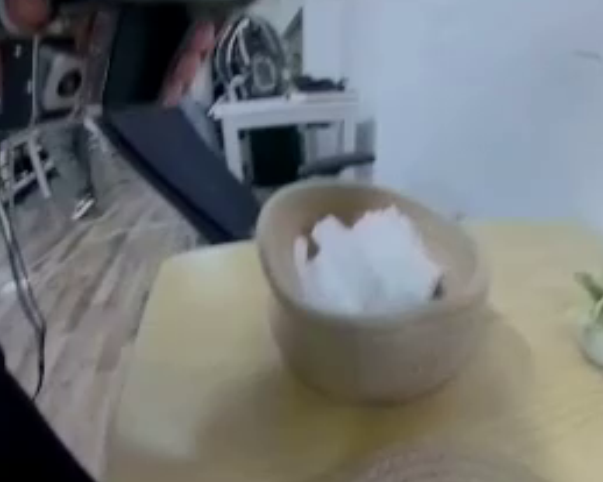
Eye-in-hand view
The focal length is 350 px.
Compute the norm of the vector from point (527, 392) to point (201, 289). Measure in mm.
Answer:
My estimate is 315 mm.
Need the camera-distance difference: point (201, 289) minus point (527, 392). Measure in mm.
Answer:
By about 166 mm.
Estimate how far from the lens point (285, 455) is. Measure in mm.
Answer:
About 194 mm from the camera.
Tell me the distance from the camera to point (133, 338). Measure in mm.
Answer:
That's 1496 mm.
